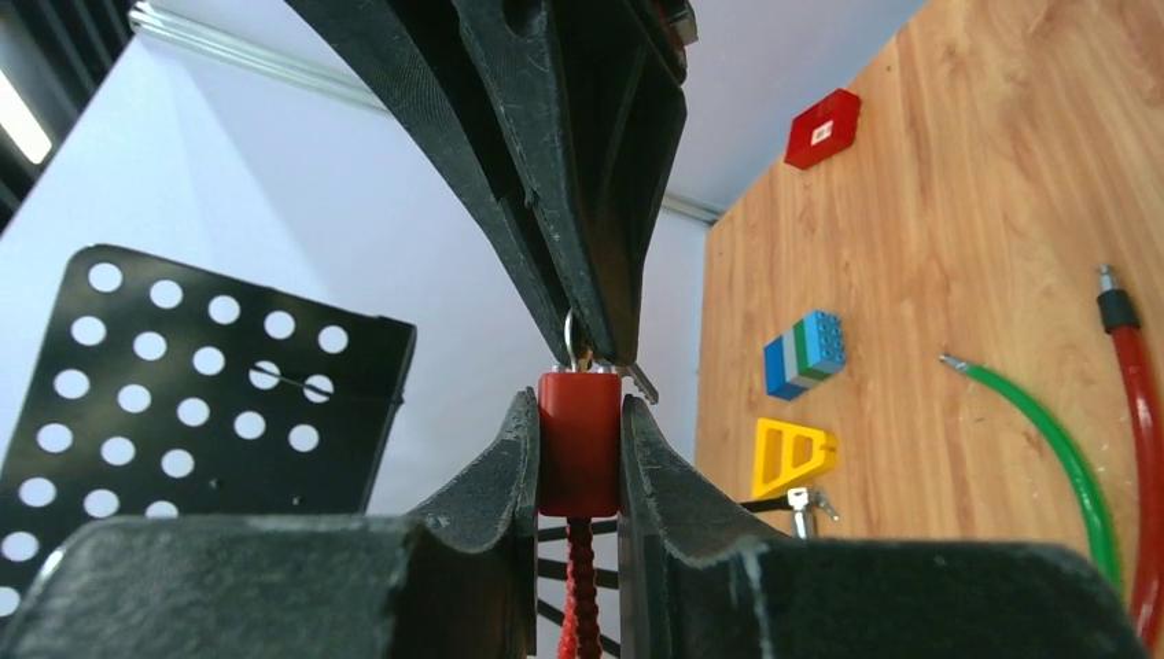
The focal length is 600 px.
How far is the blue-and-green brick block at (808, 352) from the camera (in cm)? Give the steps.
Real size ≈ 10.7 cm
Opposite edges: (766, 386), (841, 328)
Size in the image = √((841 - 766)² + (386 - 328)²) = 95 px
Depth = focal length × real size / size in the image = 600 × 10.7 / 95 = 67.6 cm
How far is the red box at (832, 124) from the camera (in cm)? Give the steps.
Real size ≈ 10.6 cm
Opposite edges: (786, 156), (859, 106)
Size in the image = √((859 - 786)² + (156 - 106)²) = 88 px
Depth = focal length × real size / size in the image = 600 × 10.6 / 88 = 72.3 cm
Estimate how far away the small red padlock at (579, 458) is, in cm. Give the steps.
Real size ≈ 2.9 cm
Opposite edges: (579, 372), (579, 516)
Size in the image = 516 - 372 = 144 px
Depth = focal length × real size / size in the image = 600 × 2.9 / 144 = 12.1 cm
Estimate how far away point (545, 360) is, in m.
0.89
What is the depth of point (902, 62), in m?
0.66
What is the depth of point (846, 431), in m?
0.59
